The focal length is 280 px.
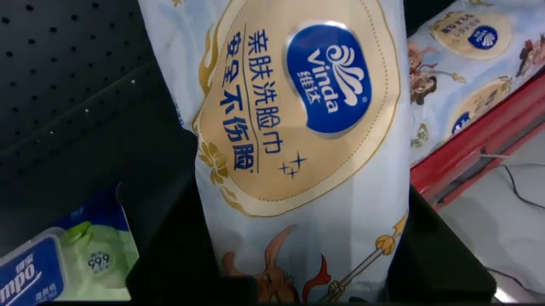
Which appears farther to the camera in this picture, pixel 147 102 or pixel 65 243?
pixel 147 102

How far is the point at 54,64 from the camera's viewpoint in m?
0.317

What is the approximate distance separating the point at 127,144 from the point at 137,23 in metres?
0.150

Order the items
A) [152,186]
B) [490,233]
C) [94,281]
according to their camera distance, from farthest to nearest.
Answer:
[490,233] > [152,186] > [94,281]

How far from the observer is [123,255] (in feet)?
0.892

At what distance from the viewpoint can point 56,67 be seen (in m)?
0.319

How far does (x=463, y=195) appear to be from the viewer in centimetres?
105.6

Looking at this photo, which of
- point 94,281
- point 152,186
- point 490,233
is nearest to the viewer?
point 94,281

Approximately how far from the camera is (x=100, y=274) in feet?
0.810

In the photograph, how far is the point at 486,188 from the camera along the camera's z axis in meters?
1.054

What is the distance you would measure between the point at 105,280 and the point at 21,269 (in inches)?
3.05

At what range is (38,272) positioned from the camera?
0.248m

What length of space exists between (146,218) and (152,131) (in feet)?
0.387

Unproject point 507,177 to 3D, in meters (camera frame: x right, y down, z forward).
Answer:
(0.878, 0.057, 1.048)

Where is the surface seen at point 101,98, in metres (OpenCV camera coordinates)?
(-0.220, -0.083, 0.369)

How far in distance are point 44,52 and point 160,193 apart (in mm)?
195

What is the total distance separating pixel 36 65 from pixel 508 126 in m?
0.523

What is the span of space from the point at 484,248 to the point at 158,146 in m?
1.112

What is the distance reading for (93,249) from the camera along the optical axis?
258 millimetres

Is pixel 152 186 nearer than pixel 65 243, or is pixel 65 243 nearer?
pixel 65 243

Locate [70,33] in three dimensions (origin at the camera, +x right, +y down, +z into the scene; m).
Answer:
(-0.216, -0.139, 0.304)

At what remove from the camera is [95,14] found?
0.303m

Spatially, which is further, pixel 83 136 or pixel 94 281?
pixel 83 136
